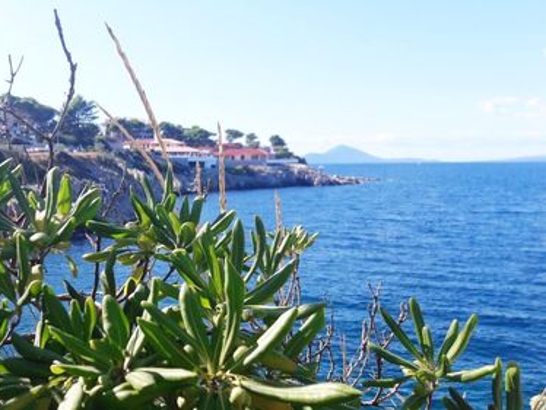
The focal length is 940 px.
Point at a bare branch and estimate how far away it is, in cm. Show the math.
Position in the image: (142, 98)
Edge pixels: (107, 24), (172, 171)
Size in pixels = √((172 - 107)² + (171 - 24)²) = 161 px
Real size ≈ 21.3 cm
Depth = focal length · real size / size in pixels = 940 · 21.3 / 161 = 124.4 cm
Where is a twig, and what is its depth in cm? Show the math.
Position in the image: (69, 91)
Edge pixels: (51, 167), (56, 9)
Size in pixels = √((56 - 51)² + (167 - 9)²) = 158 px
Real size ≈ 20.7 cm
Depth = focal length · real size / size in pixels = 940 · 20.7 / 158 = 123.2 cm
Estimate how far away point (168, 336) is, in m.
1.053
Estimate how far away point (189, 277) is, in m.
1.092
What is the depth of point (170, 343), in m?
1.041
